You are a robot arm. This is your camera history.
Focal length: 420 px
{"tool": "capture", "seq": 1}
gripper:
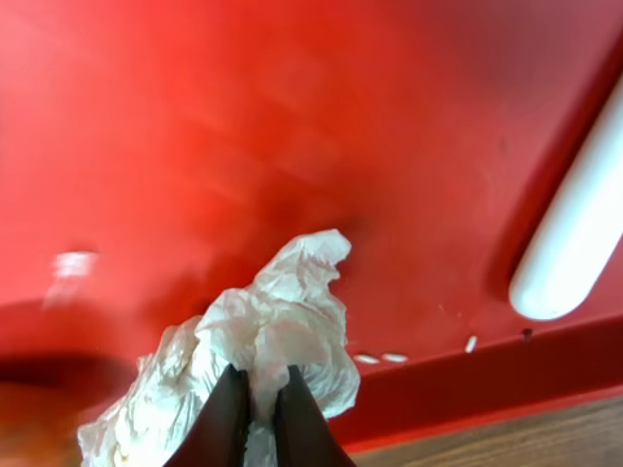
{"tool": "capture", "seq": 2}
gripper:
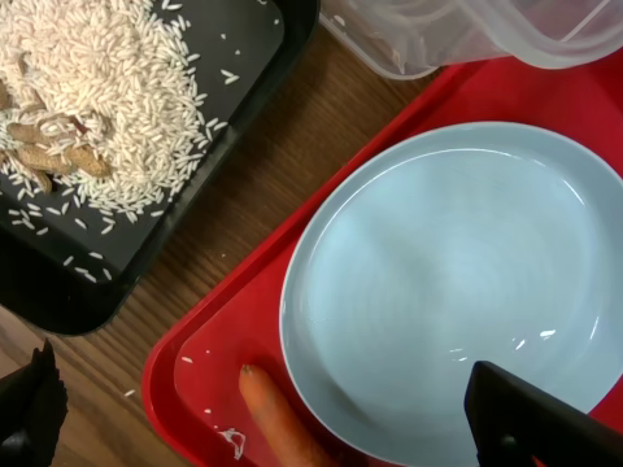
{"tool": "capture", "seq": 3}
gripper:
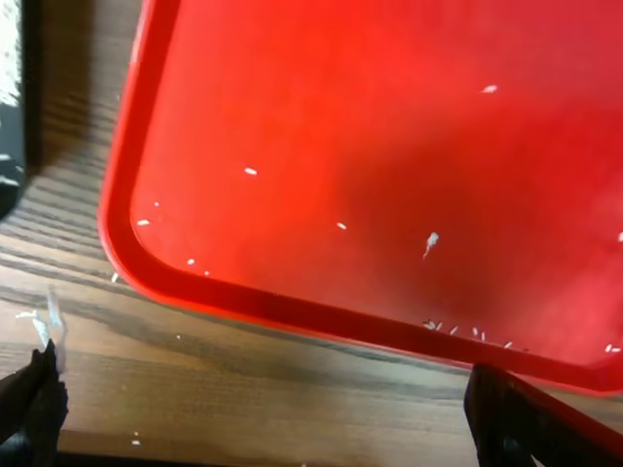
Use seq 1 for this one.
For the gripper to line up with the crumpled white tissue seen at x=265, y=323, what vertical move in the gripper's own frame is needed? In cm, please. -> Moving 1.4cm up aligns it.
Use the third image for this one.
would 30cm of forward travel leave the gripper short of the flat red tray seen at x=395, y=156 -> nope
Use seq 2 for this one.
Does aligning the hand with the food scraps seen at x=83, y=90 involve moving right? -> nope
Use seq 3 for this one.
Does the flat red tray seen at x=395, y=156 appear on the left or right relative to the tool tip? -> It's right for the flat red tray seen at x=395, y=156.
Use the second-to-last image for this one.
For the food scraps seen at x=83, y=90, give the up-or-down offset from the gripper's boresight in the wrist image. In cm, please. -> You need 4.8cm up.
